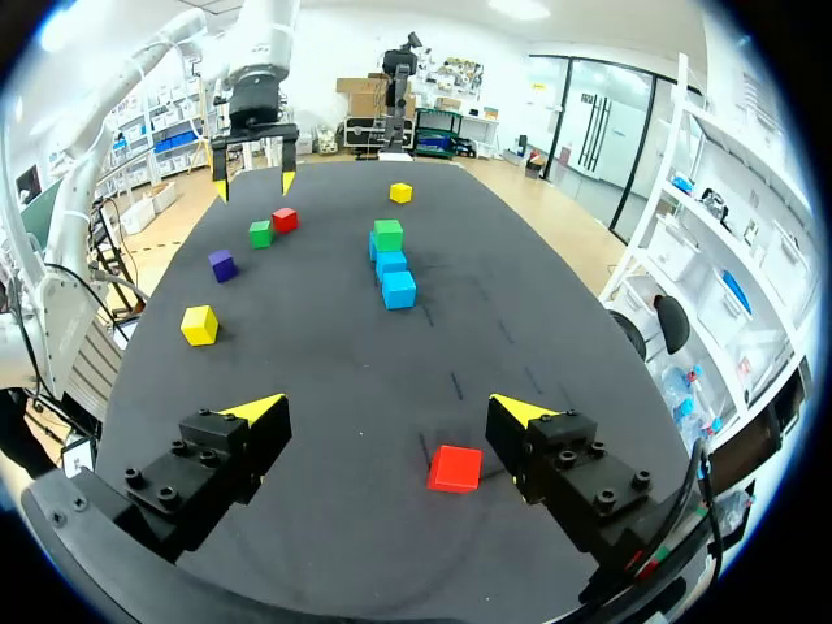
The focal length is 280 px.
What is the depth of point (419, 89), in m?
3.27
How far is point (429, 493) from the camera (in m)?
0.17
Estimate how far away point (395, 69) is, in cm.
174.7
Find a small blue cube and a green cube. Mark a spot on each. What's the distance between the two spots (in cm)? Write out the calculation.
Small blue cube: pixel (397, 286), depth ≈ 29.1 cm
Green cube: pixel (388, 233), depth ≈ 31.6 cm
Offset in the image plane ≈ 6.5 cm
Depth offset = 31.6 - 29.1 = 2.5 cm
Total distance = √(offset in the image plane² + depth offset²) = √(6.5² + 2.5²) = 7.0 cm
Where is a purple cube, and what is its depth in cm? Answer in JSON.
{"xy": [221, 259], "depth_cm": 29.8}
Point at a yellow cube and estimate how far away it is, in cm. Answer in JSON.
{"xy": [200, 324], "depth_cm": 22.1}
